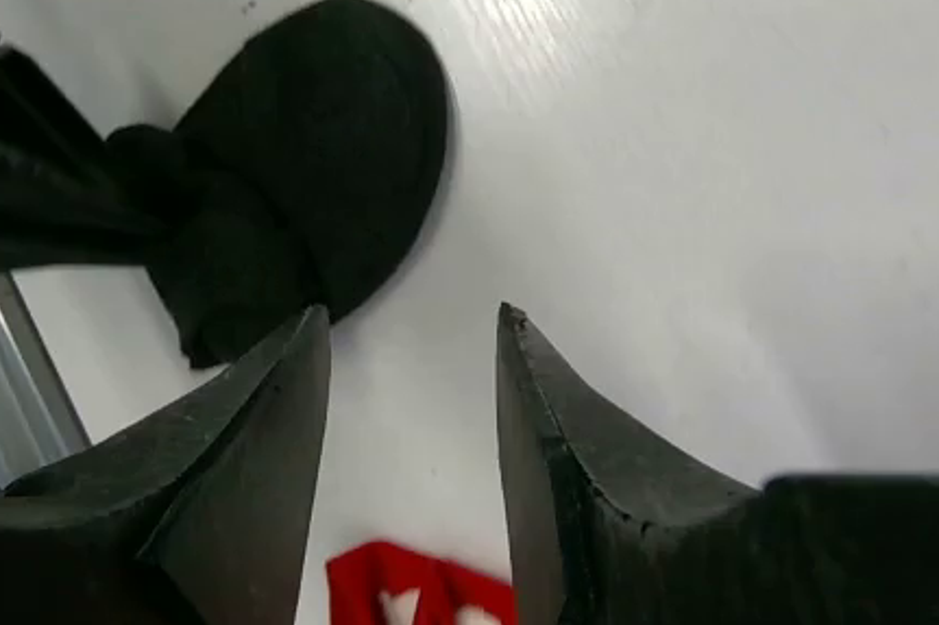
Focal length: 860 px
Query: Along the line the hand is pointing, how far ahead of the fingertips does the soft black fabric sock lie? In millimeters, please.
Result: 109 mm
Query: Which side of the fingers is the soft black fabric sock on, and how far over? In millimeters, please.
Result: Left: 46 mm
